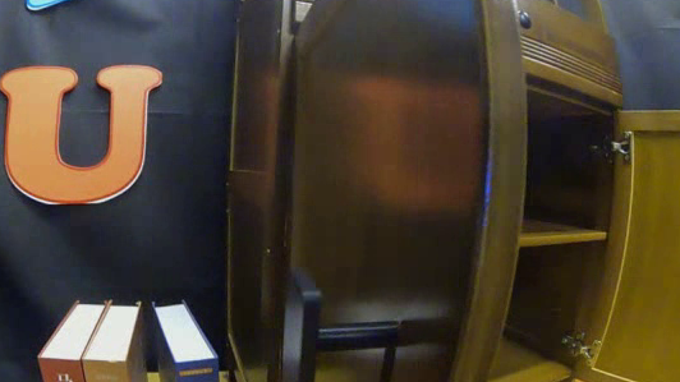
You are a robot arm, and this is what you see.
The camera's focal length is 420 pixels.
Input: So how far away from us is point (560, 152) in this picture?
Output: about 660 millimeters
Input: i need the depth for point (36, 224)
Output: about 596 millimeters
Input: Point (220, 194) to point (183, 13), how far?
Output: about 438 millimeters
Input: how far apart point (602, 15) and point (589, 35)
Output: about 104 millimeters
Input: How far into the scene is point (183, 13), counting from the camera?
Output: about 723 millimeters
